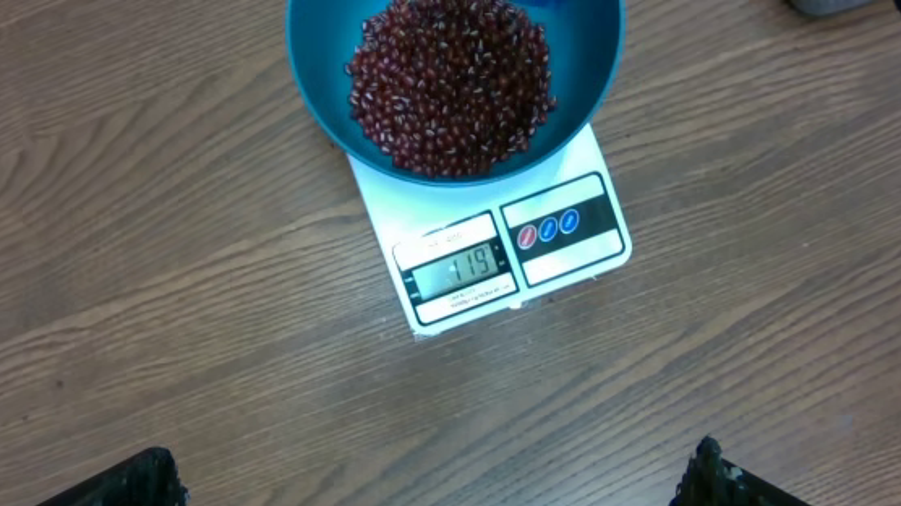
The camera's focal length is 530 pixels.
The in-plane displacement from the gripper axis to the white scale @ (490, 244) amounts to 1.3 inches to the right and 1.9 inches down.
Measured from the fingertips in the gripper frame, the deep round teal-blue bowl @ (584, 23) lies 3.2 inches to the right, 3.1 inches up and 10.1 inches forward.
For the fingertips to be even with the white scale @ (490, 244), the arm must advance 9.7 inches.
